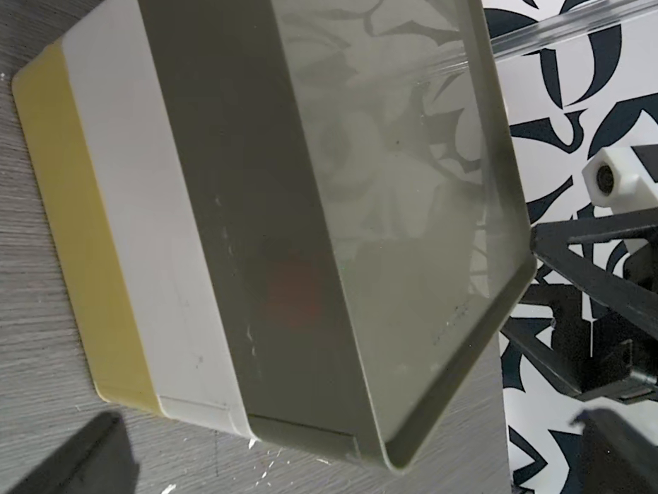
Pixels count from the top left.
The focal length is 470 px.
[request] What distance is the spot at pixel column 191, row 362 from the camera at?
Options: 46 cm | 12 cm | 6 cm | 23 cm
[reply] 23 cm
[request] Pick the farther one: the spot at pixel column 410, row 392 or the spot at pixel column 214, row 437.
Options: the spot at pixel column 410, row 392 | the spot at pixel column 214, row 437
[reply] the spot at pixel column 214, row 437
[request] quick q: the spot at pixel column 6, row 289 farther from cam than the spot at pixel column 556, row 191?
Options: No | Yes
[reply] No
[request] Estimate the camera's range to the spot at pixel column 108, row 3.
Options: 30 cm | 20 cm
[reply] 20 cm
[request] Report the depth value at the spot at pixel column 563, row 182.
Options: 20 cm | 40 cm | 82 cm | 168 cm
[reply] 82 cm
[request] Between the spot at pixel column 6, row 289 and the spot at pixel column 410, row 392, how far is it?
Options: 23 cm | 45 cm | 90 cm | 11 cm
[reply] 23 cm
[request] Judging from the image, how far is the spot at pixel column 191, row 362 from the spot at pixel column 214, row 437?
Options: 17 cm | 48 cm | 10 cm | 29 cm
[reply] 17 cm
